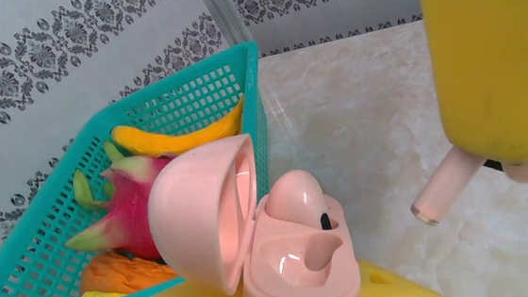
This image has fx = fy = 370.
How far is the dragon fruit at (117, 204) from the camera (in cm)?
32.9
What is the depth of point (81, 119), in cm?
50.6
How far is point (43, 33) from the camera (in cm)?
47.0
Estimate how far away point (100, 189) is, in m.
0.45
